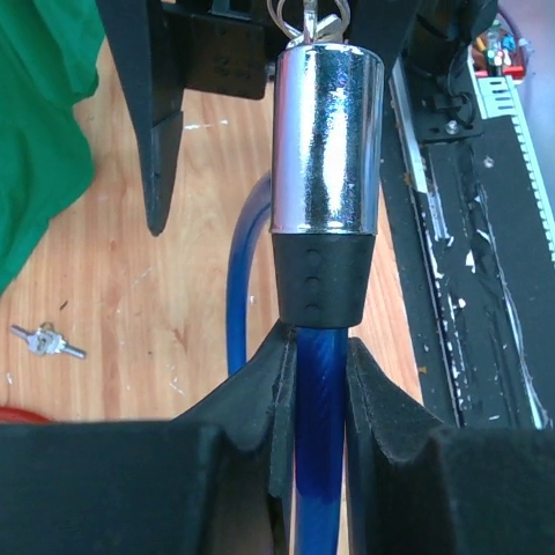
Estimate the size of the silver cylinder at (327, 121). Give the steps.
Physical size ≈ 3.7 cm
Opposite edges: (322, 232), (331, 44)
Apparent size = sqrt((331 - 322)^2 + (232 - 44)^2) = 188 px
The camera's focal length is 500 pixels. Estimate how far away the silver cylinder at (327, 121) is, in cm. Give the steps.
Depth = focal length * physical size / apparent size = 500 * 3.7 / 188 = 9.8 cm
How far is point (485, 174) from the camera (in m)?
0.50
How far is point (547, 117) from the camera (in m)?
0.52
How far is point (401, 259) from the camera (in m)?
0.48
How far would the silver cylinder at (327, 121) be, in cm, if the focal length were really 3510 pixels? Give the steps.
Depth = focal length * physical size / apparent size = 3510 * 3.7 / 188 = 69.1 cm
